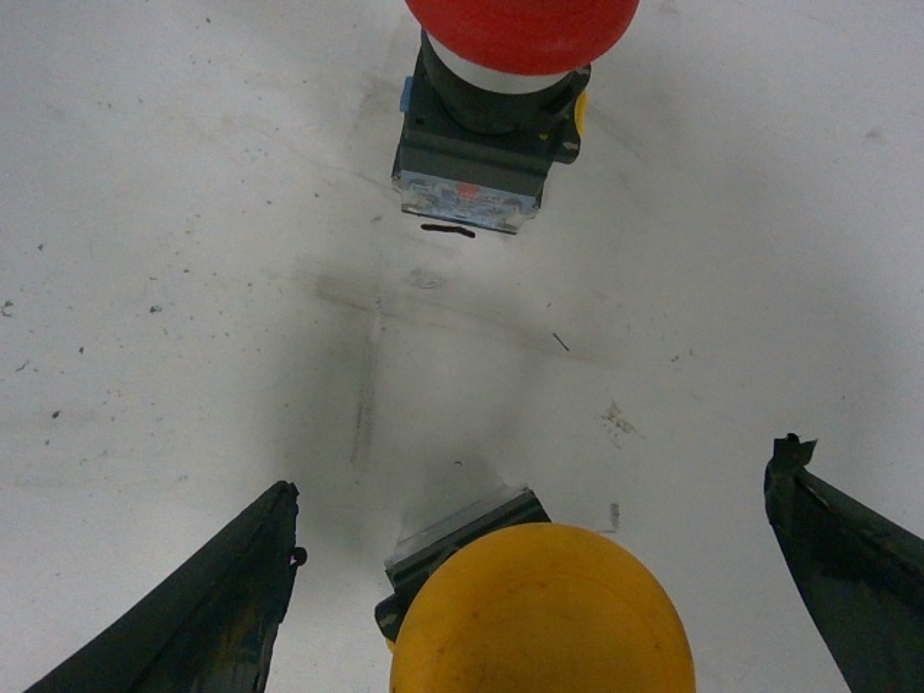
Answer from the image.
In the tool frame, what is the left/right and up/down move toward the red button at pixel (x=498, y=100) in cm? No need to be exact. 0 left and 6 up
Fingertips to the yellow cap at pixel (x=542, y=615): how far in cm? No need to be exact. Number only. 3
